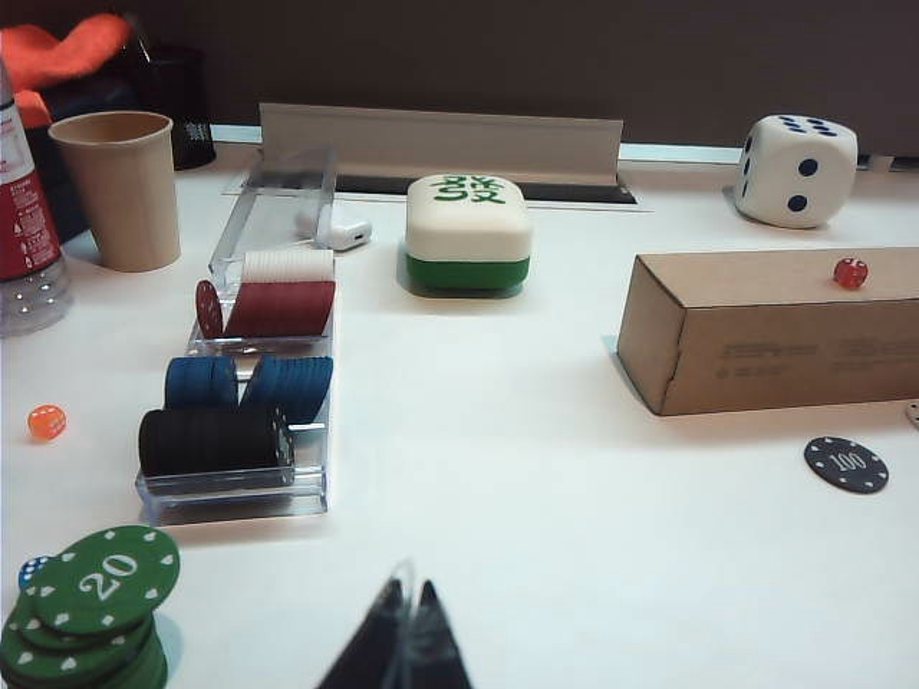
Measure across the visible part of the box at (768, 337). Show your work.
True size: about 8.9 cm
Edges: (766, 252), (771, 407)
Apparent size = sqrt((771 - 766)^2 + (407 - 252)^2) = 155 px
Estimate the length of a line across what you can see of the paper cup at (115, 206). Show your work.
True size: about 10.8 cm
Edges: (109, 113), (120, 270)
Apparent size = sqrt((120 - 109)^2 + (270 - 113)^2) = 157 px
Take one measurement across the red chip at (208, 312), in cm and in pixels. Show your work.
True size: about 3.3 cm
Edges: (205, 280), (212, 338)
Apparent size = sqrt((212 - 205)^2 + (338 - 280)^2) = 58 px
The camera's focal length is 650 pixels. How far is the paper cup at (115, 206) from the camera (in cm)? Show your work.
Depth = focal length * true size / apparent size = 650 * 10.8 / 157 = 44.7 cm
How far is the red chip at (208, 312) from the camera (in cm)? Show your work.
Depth = focal length * true size / apparent size = 650 * 3.3 / 58 = 37.0 cm
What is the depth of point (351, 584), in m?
0.258
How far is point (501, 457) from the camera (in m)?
0.321
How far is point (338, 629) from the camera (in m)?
0.241
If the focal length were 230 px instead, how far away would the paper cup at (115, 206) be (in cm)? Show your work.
Depth = focal length * true size / apparent size = 230 * 10.8 / 157 = 15.8 cm
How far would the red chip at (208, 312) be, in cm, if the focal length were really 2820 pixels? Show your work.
Depth = focal length * true size / apparent size = 2820 * 3.3 / 58 = 160.4 cm
